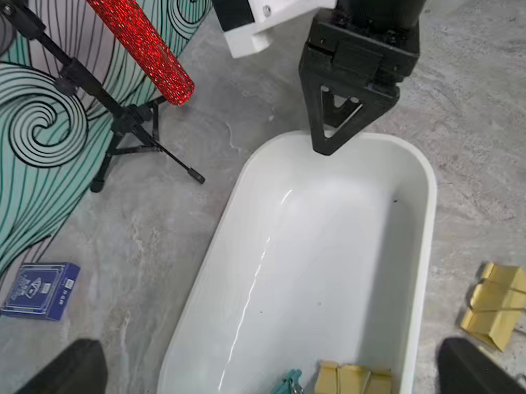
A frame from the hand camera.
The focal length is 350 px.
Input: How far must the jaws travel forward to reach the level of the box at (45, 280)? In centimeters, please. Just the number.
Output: 25
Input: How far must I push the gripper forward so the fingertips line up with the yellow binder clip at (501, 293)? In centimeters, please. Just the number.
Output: 11
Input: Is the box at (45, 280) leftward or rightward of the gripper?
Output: left
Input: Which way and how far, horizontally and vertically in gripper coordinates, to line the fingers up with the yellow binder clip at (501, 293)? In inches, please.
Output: 6 to the right, 4 down
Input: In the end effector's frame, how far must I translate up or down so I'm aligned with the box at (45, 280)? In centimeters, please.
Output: 22 down
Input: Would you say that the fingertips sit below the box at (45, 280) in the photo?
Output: yes
